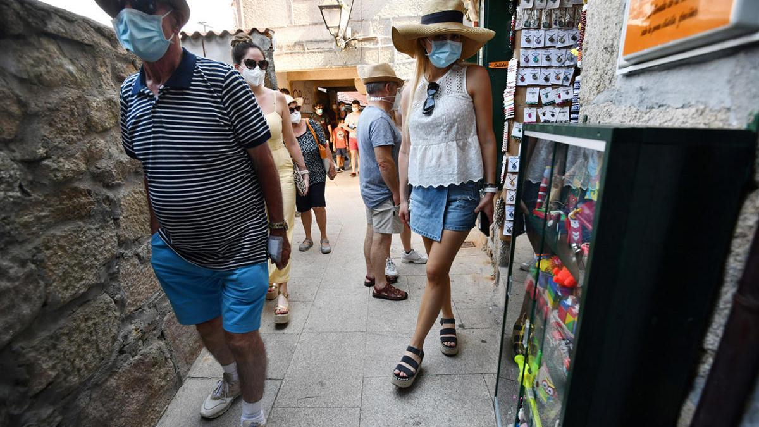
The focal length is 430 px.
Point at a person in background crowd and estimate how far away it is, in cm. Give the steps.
Position in the image: (278, 150)
Edges: (249, 36), (288, 321)
Span in pixels = sqrt((288 - 249)^2 + (321 - 36)^2) = 288 px
Actual span ≈ 139.4 cm
Depth = focal length * actual span / span in pixels = 430 * 139.4 / 288 = 208.1 cm
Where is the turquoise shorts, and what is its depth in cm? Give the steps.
Position in the image: (211, 290)
Edges: (150, 261), (262, 309)
Span in pixels = sqrt((262 - 150)^2 + (309 - 261)^2) = 122 px
Actual span ≈ 39.1 cm
Depth = focal length * actual span / span in pixels = 430 * 39.1 / 122 = 137.8 cm
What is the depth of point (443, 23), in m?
1.494
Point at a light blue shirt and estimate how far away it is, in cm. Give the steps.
Position in the image: (367, 142)
Edges: (373, 208), (376, 107)
Span in pixels = sqrt((376 - 373)^2 + (208 - 107)^2) = 101 px
Actual span ≈ 50.7 cm
Depth = focal length * actual span / span in pixels = 430 * 50.7 / 101 = 215.9 cm
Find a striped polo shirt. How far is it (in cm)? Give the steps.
Position in the image: (200, 160)
Edges: (183, 49), (231, 268)
Span in pixels = sqrt((231 - 183)^2 + (268 - 49)^2) = 224 px
Actual span ≈ 64.9 cm
Depth = focal length * actual span / span in pixels = 430 * 64.9 / 224 = 124.6 cm
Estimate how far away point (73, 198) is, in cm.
127.4
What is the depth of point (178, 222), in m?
1.277
